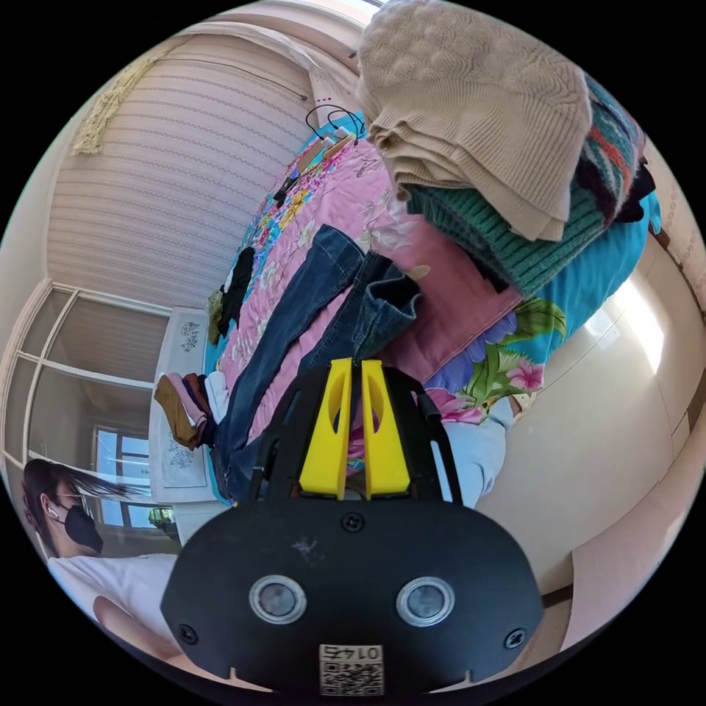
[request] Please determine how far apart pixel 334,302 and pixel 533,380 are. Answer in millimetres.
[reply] ~312 mm
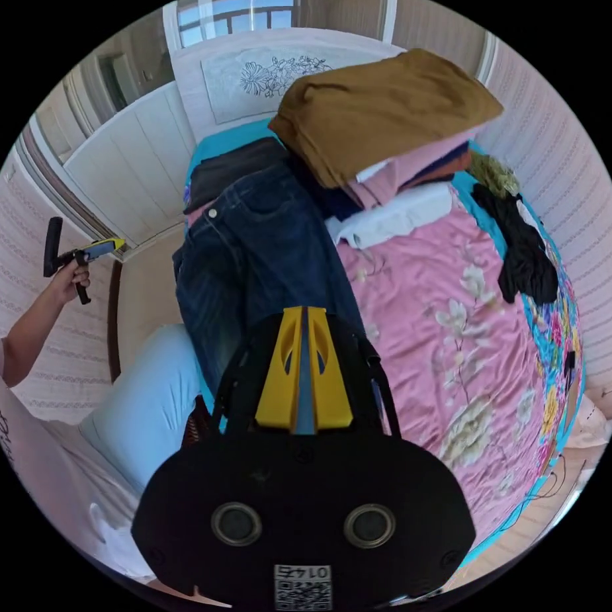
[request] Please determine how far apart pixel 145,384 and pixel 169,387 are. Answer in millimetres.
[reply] ~43 mm
